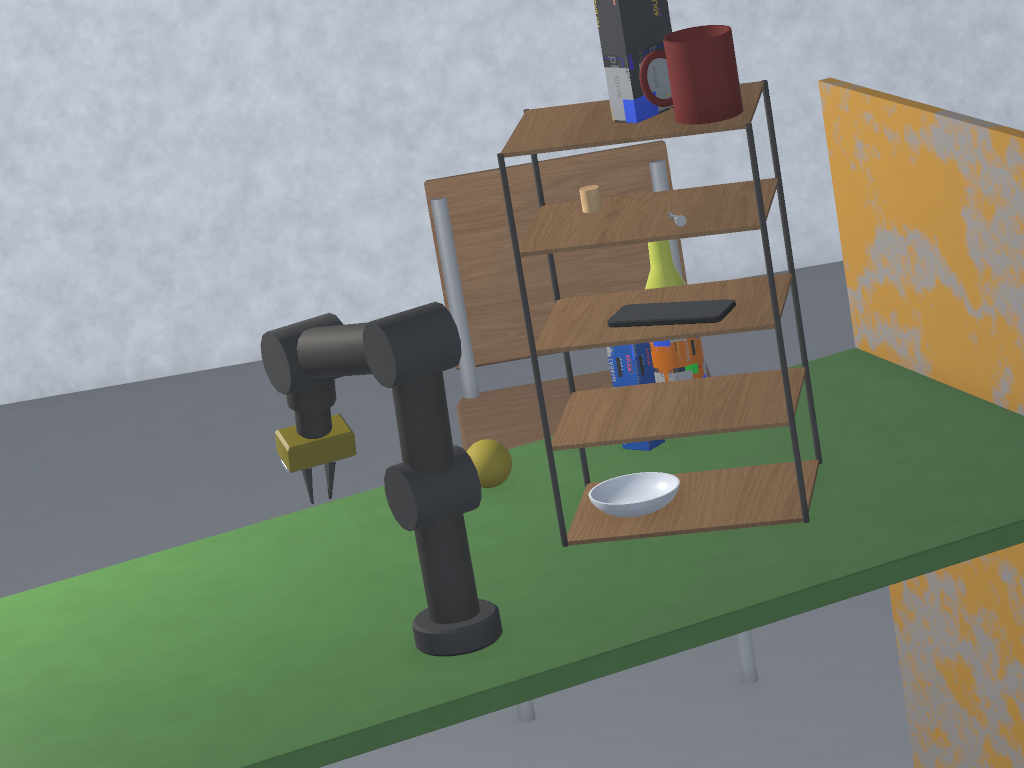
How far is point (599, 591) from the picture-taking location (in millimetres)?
4693

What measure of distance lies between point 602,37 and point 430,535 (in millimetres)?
689

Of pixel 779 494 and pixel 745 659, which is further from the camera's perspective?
pixel 745 659

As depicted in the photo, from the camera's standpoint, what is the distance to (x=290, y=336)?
471.1cm

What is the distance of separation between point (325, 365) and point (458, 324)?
186.9 cm

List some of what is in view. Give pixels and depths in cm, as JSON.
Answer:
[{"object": "ball", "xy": [491, 462], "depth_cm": 511.1}, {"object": "bowl", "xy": [635, 493], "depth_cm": 498.4}]

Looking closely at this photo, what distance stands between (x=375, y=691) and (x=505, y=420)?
6.335 feet

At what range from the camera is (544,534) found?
16.176ft

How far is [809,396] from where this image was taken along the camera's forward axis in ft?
16.387

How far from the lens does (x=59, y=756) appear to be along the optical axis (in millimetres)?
4453

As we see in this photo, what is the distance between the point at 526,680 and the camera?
14.617 ft

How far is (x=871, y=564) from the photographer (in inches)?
182.28

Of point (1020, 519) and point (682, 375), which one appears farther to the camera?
point (682, 375)

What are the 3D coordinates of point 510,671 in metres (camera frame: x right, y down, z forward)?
(-0.002, 0.342, 4.481)

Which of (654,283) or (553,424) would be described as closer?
(654,283)

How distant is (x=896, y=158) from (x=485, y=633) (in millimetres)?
1072

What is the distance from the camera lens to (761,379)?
195.45 inches

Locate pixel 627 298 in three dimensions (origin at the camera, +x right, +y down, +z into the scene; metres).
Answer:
(0.152, -0.113, 4.958)
